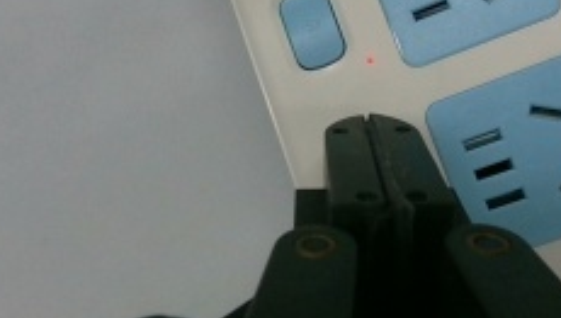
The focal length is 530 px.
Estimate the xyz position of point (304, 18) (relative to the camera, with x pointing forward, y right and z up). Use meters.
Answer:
(0.116, 0.006, 0.031)

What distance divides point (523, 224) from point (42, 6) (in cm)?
15.2

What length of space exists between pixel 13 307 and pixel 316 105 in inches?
4.58

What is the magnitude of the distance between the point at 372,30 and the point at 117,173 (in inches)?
3.49

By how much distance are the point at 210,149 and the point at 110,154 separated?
31mm

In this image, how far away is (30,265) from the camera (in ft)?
0.546

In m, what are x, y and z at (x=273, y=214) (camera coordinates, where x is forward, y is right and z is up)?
(0.147, -0.002, -0.015)

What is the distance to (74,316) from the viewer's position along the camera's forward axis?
162 mm

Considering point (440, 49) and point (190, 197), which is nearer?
point (440, 49)

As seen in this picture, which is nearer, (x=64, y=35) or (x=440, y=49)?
(x=440, y=49)

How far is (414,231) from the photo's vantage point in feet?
0.244

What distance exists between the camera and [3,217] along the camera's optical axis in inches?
6.67

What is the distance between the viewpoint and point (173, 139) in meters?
0.155

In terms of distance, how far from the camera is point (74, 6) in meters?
0.165

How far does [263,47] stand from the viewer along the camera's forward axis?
11.9 centimetres

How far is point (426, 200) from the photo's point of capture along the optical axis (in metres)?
0.073

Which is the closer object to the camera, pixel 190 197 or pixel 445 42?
pixel 445 42
